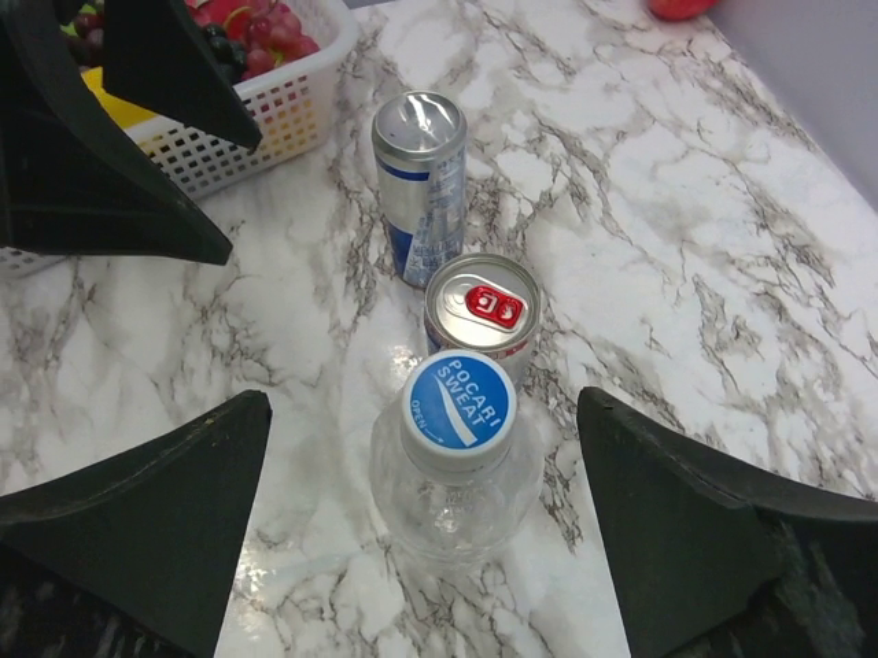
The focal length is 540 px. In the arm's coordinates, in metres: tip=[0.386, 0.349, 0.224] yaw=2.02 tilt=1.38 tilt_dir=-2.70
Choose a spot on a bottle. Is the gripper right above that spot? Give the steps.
Bottle: at (453, 510)
Spot straight below the gripper: (420, 403)
Offset right in the picture ≈ 0.009 m
Offset up in the picture ≈ -0.022 m
Picture right, in the arm's axes = (cos(yaw), sin(yaw)) = (cos(2.02), sin(2.02)) = (-0.434, 0.901)
Picture up, in the arm's axes = (-sin(yaw), cos(yaw)) = (-0.901, -0.434)
Move = offset right * picture right + offset up * picture up = 0.009 * (-0.434, 0.901) + (-0.022) * (-0.901, -0.434) = (0.016, 0.018) m
Goal = tip + move = (0.386, 0.349) + (0.016, 0.018) = (0.402, 0.367) m
Length of the move = sqrt(0.016^2 + 0.018^2) = 0.024 m
Lined up (within 0.02 m)? 0.024 >= 0.02, so no
